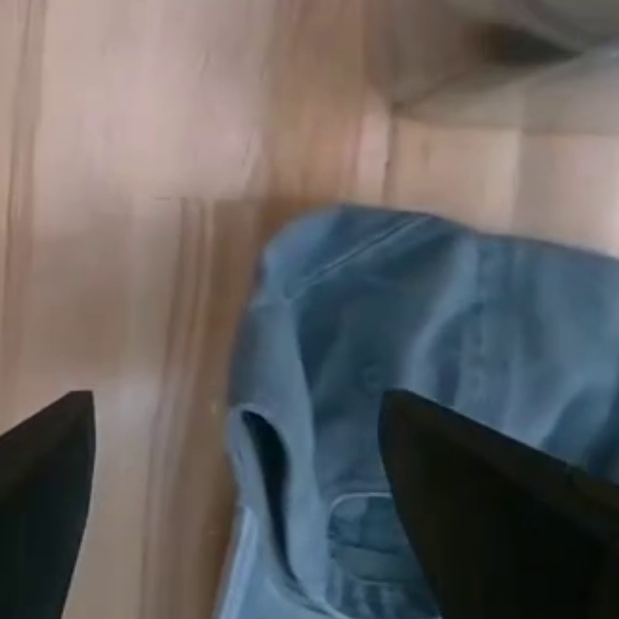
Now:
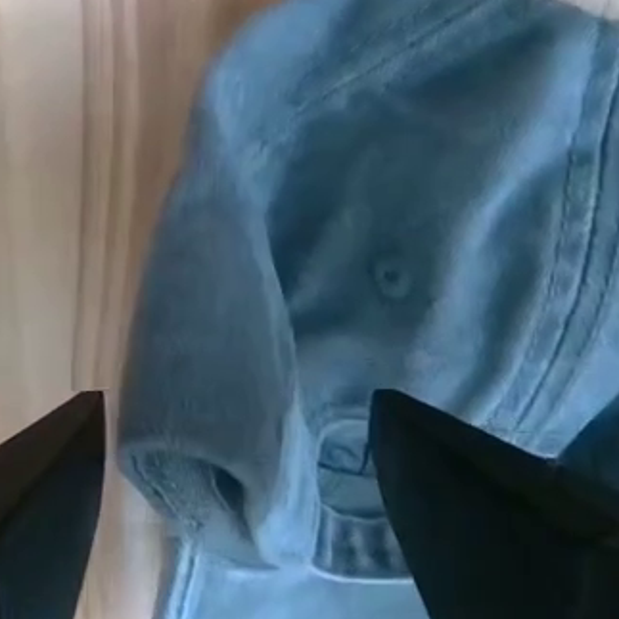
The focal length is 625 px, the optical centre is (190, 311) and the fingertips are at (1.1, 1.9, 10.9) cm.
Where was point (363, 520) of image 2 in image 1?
[362, 580]
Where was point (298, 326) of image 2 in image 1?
[315, 412]
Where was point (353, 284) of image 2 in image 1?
[347, 386]
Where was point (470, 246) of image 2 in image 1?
[417, 359]
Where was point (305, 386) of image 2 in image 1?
[318, 462]
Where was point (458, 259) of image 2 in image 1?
[410, 368]
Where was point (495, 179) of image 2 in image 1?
[427, 320]
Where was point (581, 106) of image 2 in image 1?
[475, 279]
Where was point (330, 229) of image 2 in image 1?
[332, 351]
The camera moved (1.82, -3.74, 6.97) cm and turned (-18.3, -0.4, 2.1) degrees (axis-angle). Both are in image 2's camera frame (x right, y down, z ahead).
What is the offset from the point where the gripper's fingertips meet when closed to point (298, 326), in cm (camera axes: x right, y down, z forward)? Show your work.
Same point in image 1: (315, 412)
Lens distortion: small
With the camera's turn undone = (315, 412) rotated by (18.3, 0.4, -2.1) degrees = (320, 206)
Shift in y = 206 - 326 = -120 px
Pixels from centre = 206 - 311 = -105 px
Depth = (focal length × move down - pixels from centre × move ahead) / shift = (625 × (-3.74) - (-105) × 6.97) / (-120) = (-2337.5 - (-731.85)) / (-120) = -1605.65 / (-120) = 13.4 cm
Right of the camera = (x - centre x) × depth / focal length = (298 - 190) × 13.4 / 625 = 2.3 cm
Down from the camera = (y - centre y) × depth / focal length = (326 - 311) × 13.4 / 625 = 0.3 cm
From the fingertips = (right, down, depth) - fingertips = (2.3, 0.3, 13.4) - (1.1, 1.9, 10.9) = (1.2, -1.6, 2.5) cm
If I closed now, would that point be between the fingertips? no
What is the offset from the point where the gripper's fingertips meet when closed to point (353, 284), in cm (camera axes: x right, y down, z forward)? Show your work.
Same point in image 1: (347, 386)
Lens distortion: small
With the camera's turn undone = (347, 386) rotated by (18.3, 0.4, -2.1) degrees = (353, 178)
Shift in y = 178 - 284 = -106 px
Pixels from centre = 178 - 311 = -133 px
Depth = (focal length × move down - pixels from centre × move ahead) / shift = (625 × (-3.74) - (-133) × 6.97) / (-106) = (-2337.5 - (-927.01)) / (-106) = -1410.49 / (-106) = 13.3 cm
Right of the camera = (x - centre x) × depth / focal length = (353 - 190) × 13.3 / 625 = 3.5 cm
Down from the camera = (y - centre y) × depth / focal length = (284 - 311) × 13.3 / 625 = -0.6 cm
From the fingertips = (right, down, depth) - fingertips = (3.5, -0.6, 13.3) - (1.1, 1.9, 10.9) = (2.4, -2.5, 2.4) cm
If I closed now, would that point be between the fingertips? no
